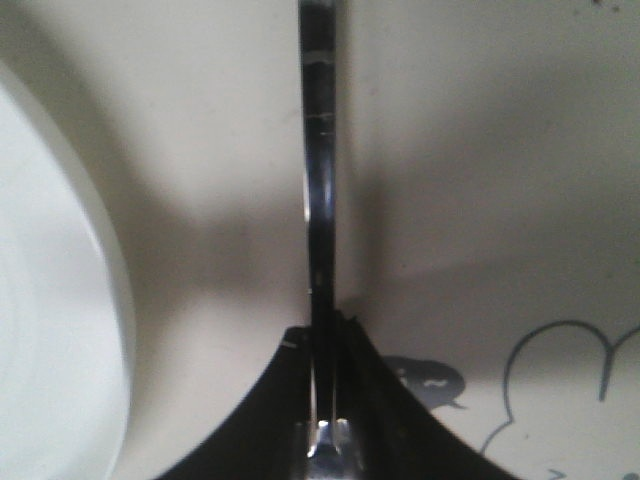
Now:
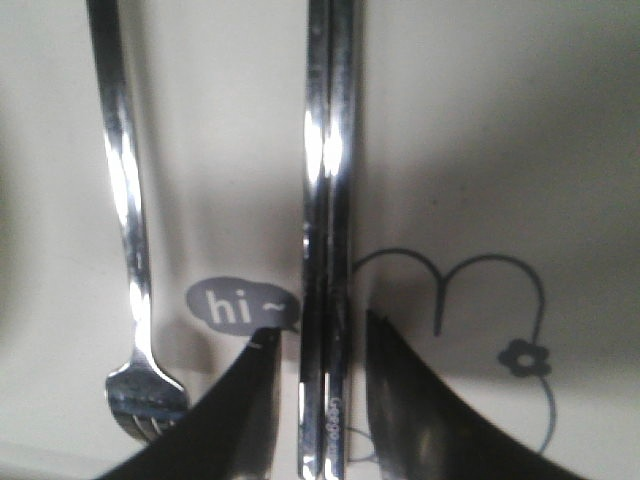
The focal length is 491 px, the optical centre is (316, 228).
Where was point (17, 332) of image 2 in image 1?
[154, 424]
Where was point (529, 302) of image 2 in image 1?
out of view
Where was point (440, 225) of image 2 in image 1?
[612, 298]
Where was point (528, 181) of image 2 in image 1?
out of view
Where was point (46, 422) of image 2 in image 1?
out of view
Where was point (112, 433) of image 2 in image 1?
out of view
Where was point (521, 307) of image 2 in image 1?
out of view
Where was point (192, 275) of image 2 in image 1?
hidden
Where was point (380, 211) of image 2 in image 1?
[553, 287]
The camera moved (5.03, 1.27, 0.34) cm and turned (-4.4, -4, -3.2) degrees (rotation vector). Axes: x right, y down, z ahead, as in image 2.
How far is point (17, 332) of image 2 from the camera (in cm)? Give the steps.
Same point in image 1: (154, 424)
Lens distortion: small
Without the rotation = (154, 424) rotated by (4.4, 4, 3.2) degrees = (186, 370)
Parallax in x = 186 - 17 = 169 px
Pixels from centre = 186 - 316 = -130 px
Depth = (focal length * move right - pixels from centre * move ahead) / parallax = (491 * 5.03 - (-130) * 0.34) / 169 = (2469.73 - (-44.2)) / 169 = 2513.93 / 169 = 14.9 cm
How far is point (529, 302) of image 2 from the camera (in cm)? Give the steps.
Same point in image 1: out of view, so can't triangulate
Depth by eye: about 11.5 cm
